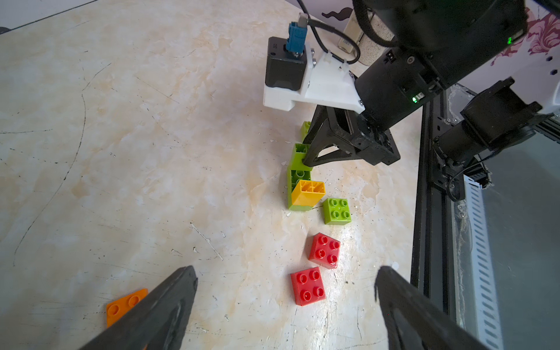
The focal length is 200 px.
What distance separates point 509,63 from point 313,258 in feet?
2.364

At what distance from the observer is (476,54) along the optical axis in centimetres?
13.7

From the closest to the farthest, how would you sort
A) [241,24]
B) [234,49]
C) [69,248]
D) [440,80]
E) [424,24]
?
[424,24], [440,80], [69,248], [234,49], [241,24]

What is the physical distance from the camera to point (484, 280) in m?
0.301

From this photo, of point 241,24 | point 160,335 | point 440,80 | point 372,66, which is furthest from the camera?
point 241,24

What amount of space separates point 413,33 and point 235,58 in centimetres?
35.4

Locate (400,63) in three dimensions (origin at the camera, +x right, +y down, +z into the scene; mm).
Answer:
(97, -80, 160)

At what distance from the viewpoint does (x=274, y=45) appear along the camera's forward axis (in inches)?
6.06

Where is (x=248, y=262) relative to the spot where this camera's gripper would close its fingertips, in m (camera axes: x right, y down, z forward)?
(-0.041, 0.058, 0.141)

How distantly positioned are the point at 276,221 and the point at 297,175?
6.5 centimetres

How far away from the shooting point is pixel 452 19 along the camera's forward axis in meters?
0.112

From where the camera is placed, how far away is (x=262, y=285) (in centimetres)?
22.9

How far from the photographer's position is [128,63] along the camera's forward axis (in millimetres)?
331

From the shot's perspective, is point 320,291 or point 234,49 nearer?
point 320,291

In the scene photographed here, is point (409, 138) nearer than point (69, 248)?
No

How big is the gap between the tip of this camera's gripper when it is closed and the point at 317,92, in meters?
0.137

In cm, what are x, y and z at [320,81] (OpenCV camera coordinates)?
(3.4, -6.9, 17.0)

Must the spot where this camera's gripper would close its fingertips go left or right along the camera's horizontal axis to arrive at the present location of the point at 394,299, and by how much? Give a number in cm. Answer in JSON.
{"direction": "right", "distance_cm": 4.7}

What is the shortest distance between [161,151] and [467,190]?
1.792 ft

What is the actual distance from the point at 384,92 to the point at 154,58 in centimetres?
38.5

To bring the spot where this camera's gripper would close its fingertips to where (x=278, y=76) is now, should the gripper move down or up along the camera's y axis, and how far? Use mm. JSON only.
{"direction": "up", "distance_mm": 119}

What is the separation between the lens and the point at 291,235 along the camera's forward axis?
0.264 metres

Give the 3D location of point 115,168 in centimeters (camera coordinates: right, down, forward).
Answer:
(-21.3, 0.2, 24.9)

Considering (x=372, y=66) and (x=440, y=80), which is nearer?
(x=440, y=80)

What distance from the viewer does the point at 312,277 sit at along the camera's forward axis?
0.230 metres

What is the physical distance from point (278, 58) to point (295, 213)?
0.192 metres

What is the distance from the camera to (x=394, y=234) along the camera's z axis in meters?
0.303
